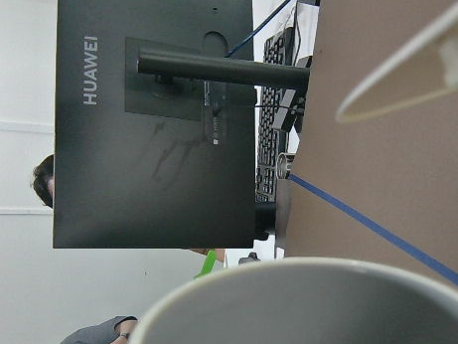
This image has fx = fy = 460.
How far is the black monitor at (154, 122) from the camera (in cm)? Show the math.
Real size ≈ 31.2 cm
Opposite edges: (56, 122), (253, 122)
Size in the image = 253 - 56 = 197 px
Depth = focal length * real size / size in the image = 460 * 31.2 / 197 = 72.9 cm
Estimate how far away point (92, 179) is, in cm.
68.9
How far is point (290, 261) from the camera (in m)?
0.14
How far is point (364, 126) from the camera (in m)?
0.53
